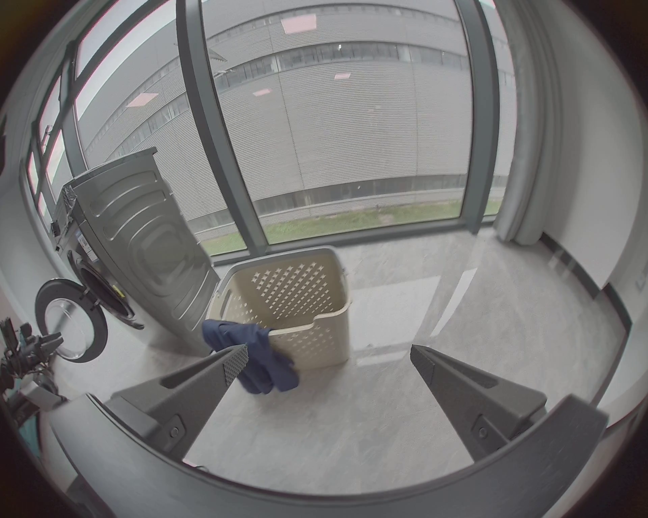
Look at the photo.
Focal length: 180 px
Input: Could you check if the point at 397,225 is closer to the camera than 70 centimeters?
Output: No.
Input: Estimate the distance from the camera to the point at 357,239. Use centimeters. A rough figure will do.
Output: 112
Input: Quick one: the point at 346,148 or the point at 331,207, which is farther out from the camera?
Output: point at 331,207
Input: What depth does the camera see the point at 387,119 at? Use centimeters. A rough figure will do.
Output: 75
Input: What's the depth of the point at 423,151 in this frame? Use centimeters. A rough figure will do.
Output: 85
